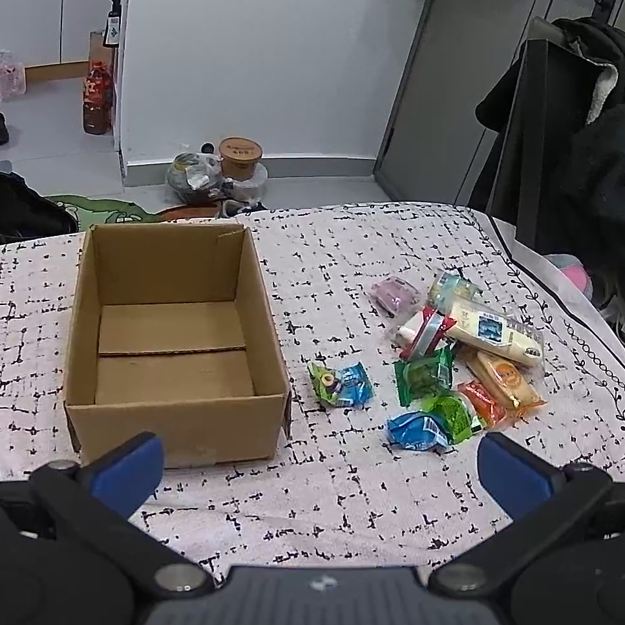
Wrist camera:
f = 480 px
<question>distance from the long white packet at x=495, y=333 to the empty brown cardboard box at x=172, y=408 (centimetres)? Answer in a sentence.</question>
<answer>The real-world distance between the long white packet at x=495, y=333 and the empty brown cardboard box at x=172, y=408 is approximately 33.8 centimetres.</answer>
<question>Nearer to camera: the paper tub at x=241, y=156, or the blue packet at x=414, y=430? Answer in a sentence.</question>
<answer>From the camera's viewpoint, the closer of the paper tub at x=241, y=156 and the blue packet at x=414, y=430 is the blue packet.</answer>
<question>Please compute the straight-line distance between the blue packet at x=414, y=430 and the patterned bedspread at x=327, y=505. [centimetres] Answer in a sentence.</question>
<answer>The direct distance between the blue packet at x=414, y=430 and the patterned bedspread at x=327, y=505 works out to 10.1 centimetres.</answer>
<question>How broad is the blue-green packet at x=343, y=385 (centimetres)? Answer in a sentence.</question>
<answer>The span of the blue-green packet at x=343, y=385 from edge to edge is 3.7 centimetres.</answer>
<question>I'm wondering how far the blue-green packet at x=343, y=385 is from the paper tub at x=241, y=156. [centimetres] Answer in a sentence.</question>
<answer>A string stretched from the paper tub at x=241, y=156 to the blue-green packet at x=343, y=385 would measure 112.9 centimetres.</answer>
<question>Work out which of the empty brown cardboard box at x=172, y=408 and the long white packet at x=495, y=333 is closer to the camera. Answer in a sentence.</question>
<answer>Of the empty brown cardboard box at x=172, y=408 and the long white packet at x=495, y=333, the one in front from the camera's view is the empty brown cardboard box.</answer>
